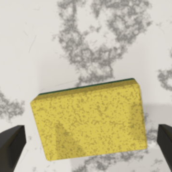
What's the distance between the spot at (167, 58) and the spot at (61, 96)? (in mm) A rough figure will do. Answer in a sentence.
The segment joining the spot at (167, 58) and the spot at (61, 96) has a length of 103 millimetres.
Quick one: depth of the sponge at (91, 120)? (in mm) A rough figure will do. Answer in a sentence.
The camera sees the sponge at (91, 120) at a depth of 166 millimetres.
From the camera, how far is the spot at (51, 72)? (in mm) A rough figure will do. Answer in a sentence.
The camera is separated from the spot at (51, 72) by 183 millimetres.
What is the true 3D distance from the sponge at (91, 120) to the spot at (101, 34)? (in mm) A rough figure will do. Answer in a sentence.
The spot at (101, 34) lies at a distance from the sponge at (91, 120) of about 78 millimetres.
Please report the distance between the lens and the spot at (61, 96). (in mm) A rough figure will do. Tell me briefly.
The depth at the spot at (61, 96) is 163 millimetres.
